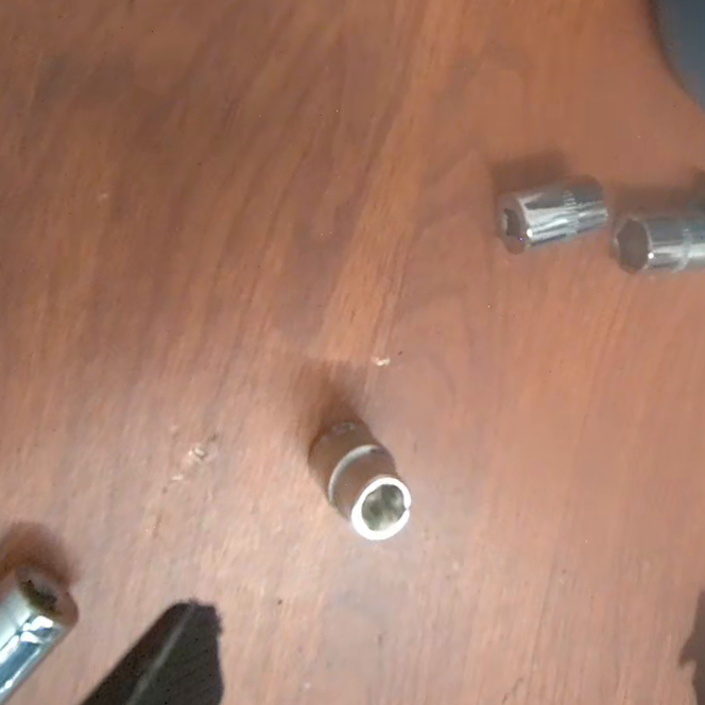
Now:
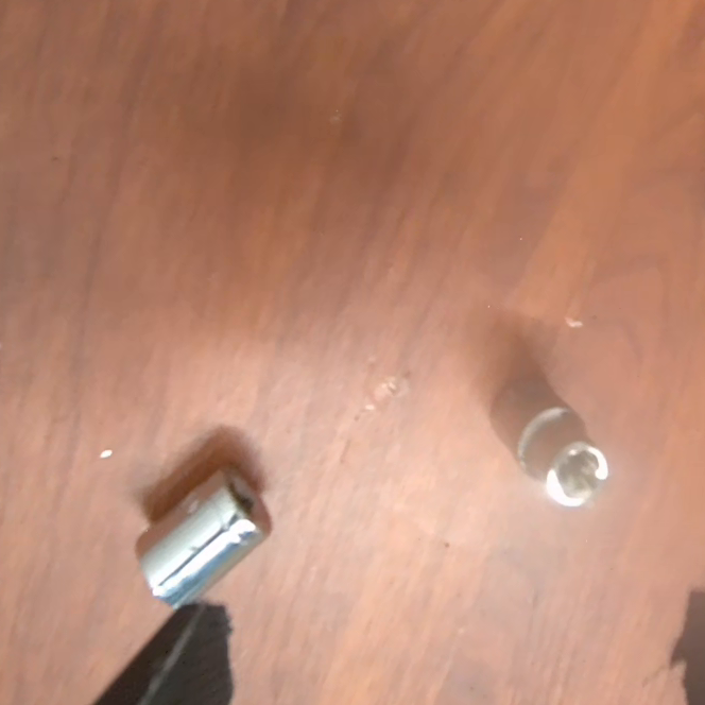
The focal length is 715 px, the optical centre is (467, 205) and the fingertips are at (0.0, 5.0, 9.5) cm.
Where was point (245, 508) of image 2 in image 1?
[44, 605]
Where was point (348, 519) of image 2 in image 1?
[170, 595]
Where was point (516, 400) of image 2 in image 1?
[330, 445]
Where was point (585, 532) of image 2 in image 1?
[423, 561]
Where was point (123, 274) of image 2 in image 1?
out of view
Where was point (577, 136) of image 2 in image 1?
[357, 184]
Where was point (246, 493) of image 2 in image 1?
[48, 588]
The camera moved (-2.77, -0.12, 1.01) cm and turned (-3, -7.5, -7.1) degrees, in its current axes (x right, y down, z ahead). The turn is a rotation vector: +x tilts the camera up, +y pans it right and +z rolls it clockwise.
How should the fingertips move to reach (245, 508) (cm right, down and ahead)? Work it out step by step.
In image 1: (44, 605)
Lens distortion: small
Without the rotation = (44, 605) rotated by (3, 7.5, 7.1) degrees = (131, 488)
Parallax in x = 131 - 245 = -114 px
Pixels from centre = 131 - 467 = -336 px
Depth = (focal length * move right - pixels from centre * move ahead) / parallax = (715 * (-2.77) - (-336) * 1.01) / (-114) = (-1980.55 - (-339.36)) / (-114) = -1641.19 / (-114) = 14.4 cm
Right of the camera: about -4.5 cm
Down from the camera: about 5.7 cm
From the fingertips = (right, down, depth) - fingertips = (-4.5, 5.7, 14.4) - (0.0, 5.0, 9.5) = (-4.5, 0.7, 4.9) cm
Between the fingers? no
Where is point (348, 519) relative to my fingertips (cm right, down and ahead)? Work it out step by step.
In image 1: (170, 595)
Lens distortion: small
Without the rotation = (170, 595) rotated by (3, 7.5, 7.1) degrees = (241, 500)
Parallax in x = 241 - 348 = -107 px
Pixels from centre = 241 - 467 = -226 px
Depth = (focal length * move right - pixels from centre * move ahead) / parallax = (715 * (-2.77) - (-226) * 1.01) / (-107) = (-1980.55 - (-228.26)) / (-107) = -1752.29 / (-107) = 16.4 cm
Right of the camera: about -2.7 cm
Down from the camera: about 6.7 cm
From the fingertips = (right, down, depth) - fingertips = (-2.7, 6.7, 16.4) - (0.0, 5.0, 9.5) = (-2.7, 1.7, 6.9) cm
Between the fingers? no
